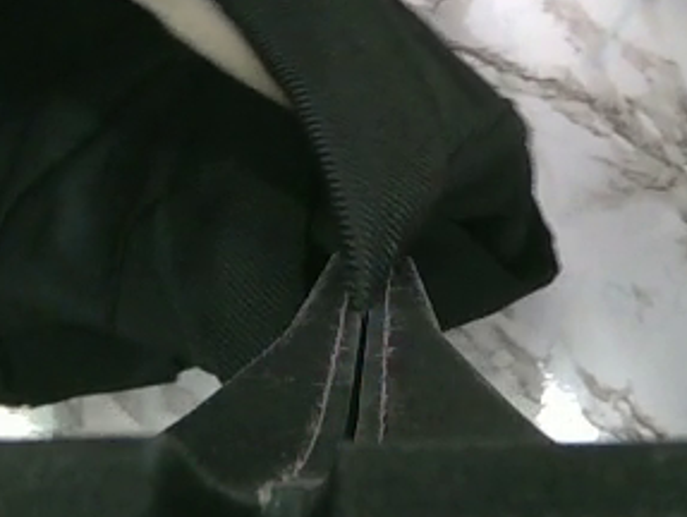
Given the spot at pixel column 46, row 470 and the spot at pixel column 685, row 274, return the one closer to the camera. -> The spot at pixel column 46, row 470.
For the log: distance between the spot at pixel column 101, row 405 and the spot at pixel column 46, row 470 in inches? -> 17.5 inches.
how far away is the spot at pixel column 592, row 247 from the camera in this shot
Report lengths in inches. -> 18.8 inches.
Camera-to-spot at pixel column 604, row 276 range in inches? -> 18.7 inches.
